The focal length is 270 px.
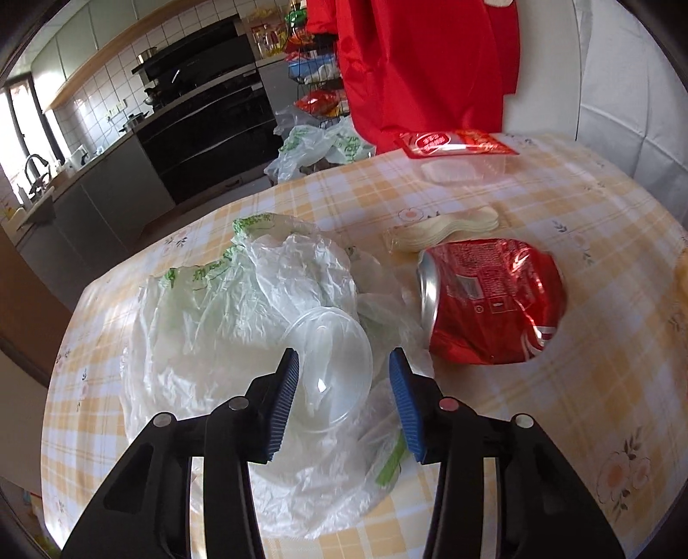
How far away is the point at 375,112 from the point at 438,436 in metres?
0.571

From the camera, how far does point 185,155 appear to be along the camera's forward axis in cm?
139.3

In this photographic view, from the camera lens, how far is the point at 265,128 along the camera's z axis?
4.775 ft

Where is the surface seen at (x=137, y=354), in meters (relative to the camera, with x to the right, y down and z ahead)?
(-0.130, 0.044, 0.127)

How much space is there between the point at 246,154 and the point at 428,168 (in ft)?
5.294

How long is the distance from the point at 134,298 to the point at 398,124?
1.647 feet

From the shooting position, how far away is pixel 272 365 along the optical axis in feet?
0.459

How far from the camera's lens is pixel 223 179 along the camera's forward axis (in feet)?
5.314

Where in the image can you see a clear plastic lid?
(331, 361)

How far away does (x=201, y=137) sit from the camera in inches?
53.36

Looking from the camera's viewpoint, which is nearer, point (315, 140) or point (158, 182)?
point (315, 140)

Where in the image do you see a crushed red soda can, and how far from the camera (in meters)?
(494, 301), 0.144 meters

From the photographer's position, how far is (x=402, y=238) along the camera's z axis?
23.3cm

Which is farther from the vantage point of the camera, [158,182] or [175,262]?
[158,182]

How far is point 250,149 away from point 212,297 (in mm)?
1738

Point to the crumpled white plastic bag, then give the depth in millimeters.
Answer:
(241, 310), 153 millimeters

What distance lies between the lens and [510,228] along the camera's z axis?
22.7 cm

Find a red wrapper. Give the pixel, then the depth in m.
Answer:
[455, 143], 0.295 m

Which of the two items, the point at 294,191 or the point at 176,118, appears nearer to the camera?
the point at 294,191

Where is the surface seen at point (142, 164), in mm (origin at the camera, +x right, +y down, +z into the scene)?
(-1372, -833, 1288)

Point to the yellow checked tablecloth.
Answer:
[580, 387]

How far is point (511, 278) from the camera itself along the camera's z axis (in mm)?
145
